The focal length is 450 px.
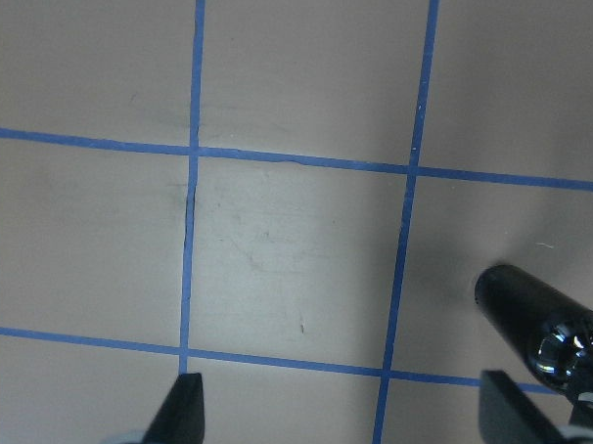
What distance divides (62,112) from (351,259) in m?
0.36

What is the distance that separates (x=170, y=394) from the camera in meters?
0.13

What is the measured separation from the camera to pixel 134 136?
50.2 centimetres

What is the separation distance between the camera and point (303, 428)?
0.55 m

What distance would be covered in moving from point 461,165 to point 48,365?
0.54m

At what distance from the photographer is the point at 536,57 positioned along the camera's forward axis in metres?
0.46

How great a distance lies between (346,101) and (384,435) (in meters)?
0.40

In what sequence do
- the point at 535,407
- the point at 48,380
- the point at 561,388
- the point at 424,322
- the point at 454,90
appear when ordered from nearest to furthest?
the point at 535,407 < the point at 561,388 < the point at 454,90 < the point at 424,322 < the point at 48,380

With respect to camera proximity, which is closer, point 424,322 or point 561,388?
point 561,388

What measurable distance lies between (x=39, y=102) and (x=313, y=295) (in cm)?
37.4

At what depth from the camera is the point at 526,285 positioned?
1.409 ft

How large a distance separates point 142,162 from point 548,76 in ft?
1.46

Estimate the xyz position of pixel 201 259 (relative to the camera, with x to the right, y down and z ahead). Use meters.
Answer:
(-0.109, 0.043, 0.522)

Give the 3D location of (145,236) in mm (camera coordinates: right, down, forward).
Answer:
(-173, 16, 521)

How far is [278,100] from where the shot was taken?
48.5 cm

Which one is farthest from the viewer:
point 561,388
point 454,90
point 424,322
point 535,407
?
point 424,322

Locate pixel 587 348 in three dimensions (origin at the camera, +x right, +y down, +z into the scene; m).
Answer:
(0.217, 0.095, 0.334)

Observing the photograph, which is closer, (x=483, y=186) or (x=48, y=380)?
(x=483, y=186)

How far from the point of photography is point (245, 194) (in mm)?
505

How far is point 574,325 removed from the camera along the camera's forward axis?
34.5cm

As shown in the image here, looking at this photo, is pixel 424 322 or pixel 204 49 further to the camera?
pixel 424 322

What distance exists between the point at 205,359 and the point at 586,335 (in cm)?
39.4

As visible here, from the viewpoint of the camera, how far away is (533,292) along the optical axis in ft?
1.34
